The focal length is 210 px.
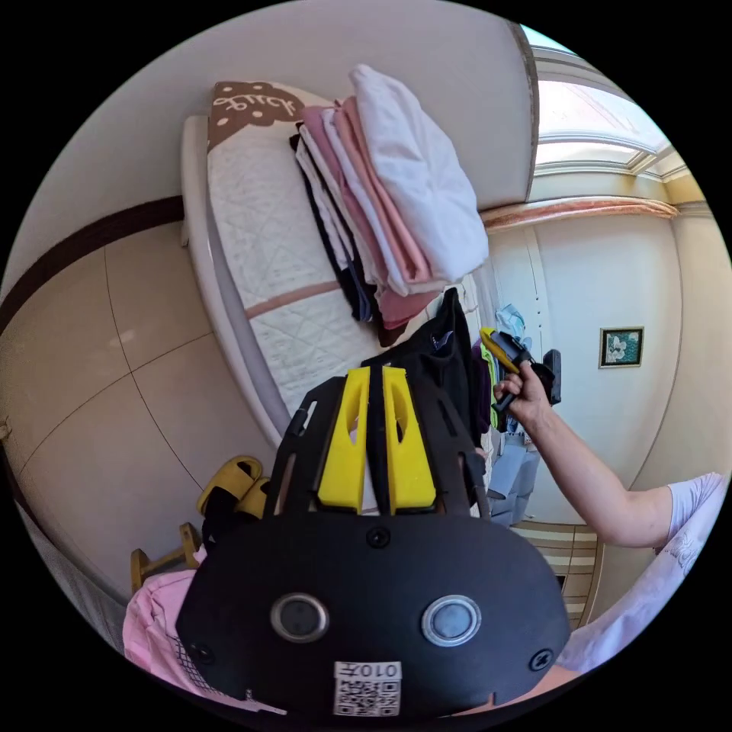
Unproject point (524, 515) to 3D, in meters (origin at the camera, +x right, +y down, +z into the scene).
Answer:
(2.840, 2.556, 2.688)

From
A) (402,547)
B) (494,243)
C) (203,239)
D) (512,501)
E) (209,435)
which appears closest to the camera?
(402,547)

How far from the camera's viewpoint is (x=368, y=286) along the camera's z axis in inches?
9.80

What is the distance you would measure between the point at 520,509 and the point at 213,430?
407.9cm

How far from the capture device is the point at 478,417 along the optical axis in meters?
0.784

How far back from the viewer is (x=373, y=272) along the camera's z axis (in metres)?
0.225

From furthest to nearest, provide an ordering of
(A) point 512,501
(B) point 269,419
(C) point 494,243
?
1. (A) point 512,501
2. (C) point 494,243
3. (B) point 269,419

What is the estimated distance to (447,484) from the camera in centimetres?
6.3

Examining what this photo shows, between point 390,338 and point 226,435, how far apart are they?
0.681 meters

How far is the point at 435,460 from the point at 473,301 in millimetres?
945

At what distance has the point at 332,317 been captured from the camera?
0.256 metres

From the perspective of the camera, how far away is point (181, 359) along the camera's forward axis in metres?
0.522

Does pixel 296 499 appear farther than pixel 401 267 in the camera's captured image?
No

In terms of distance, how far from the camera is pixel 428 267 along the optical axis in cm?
18.1

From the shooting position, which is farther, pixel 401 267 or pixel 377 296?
pixel 377 296

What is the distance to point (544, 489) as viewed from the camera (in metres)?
2.335

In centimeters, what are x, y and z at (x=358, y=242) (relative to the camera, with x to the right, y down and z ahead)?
(-0.9, -14.6, 21.4)

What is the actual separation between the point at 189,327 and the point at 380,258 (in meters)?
0.676

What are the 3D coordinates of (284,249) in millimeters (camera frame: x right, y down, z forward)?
(-93, -139, 209)

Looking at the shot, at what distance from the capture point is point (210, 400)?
0.599 m

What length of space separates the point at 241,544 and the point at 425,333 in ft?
1.456

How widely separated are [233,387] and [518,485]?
3403 millimetres

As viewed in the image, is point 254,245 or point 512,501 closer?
point 254,245
